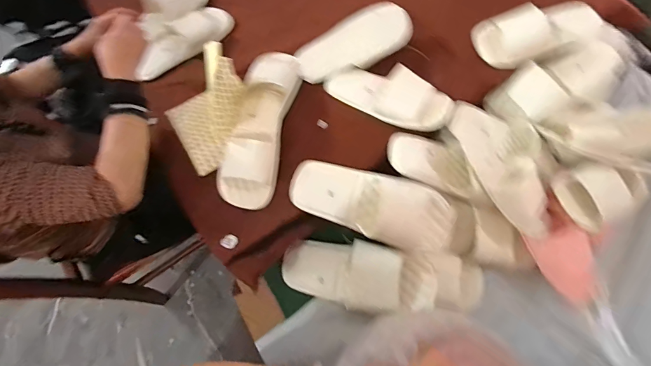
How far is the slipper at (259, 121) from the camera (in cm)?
75.4
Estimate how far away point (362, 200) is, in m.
0.63
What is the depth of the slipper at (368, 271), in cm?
68.6
